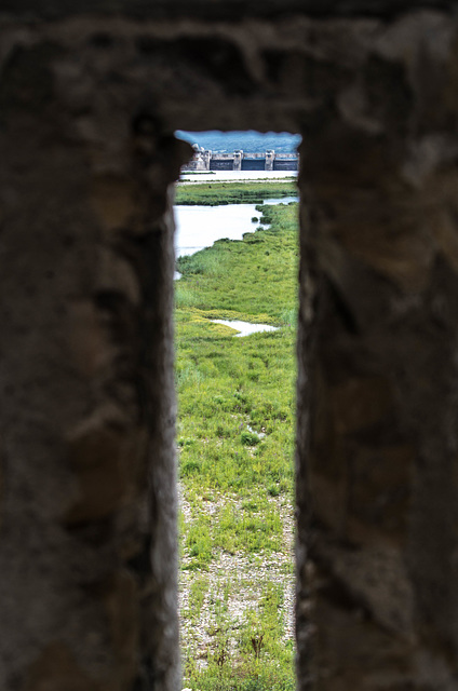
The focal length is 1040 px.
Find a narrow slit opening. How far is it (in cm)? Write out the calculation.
Location: (239, 407)
Edge pixels: (234, 688), (239, 135)
Apparent span = √((239 − 234)² + (688 − 135)²) = 553 px
Actual span ≈ 70.0 cm
Depth = focal length × actual span / apparent span = 1040 × 70.0 / 553 = 131.6 cm
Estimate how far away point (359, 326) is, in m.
0.834
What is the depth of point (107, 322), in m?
0.835
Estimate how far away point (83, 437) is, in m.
0.835
